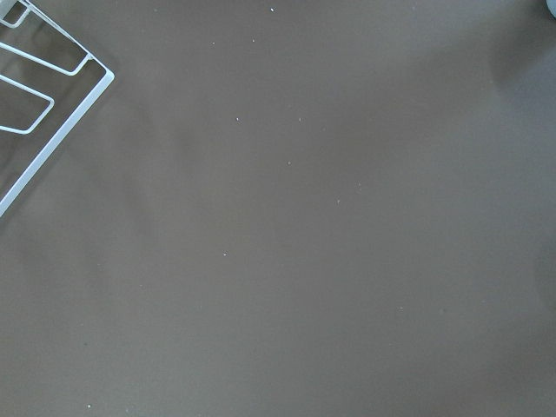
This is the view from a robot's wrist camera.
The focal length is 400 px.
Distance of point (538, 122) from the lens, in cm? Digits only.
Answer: 38.2
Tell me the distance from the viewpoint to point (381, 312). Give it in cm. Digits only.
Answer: 38.7
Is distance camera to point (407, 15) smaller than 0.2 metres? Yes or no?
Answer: No.
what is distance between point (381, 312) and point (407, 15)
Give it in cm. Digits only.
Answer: 28.7
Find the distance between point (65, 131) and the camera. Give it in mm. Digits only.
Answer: 401
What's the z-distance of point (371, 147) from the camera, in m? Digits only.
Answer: 0.389
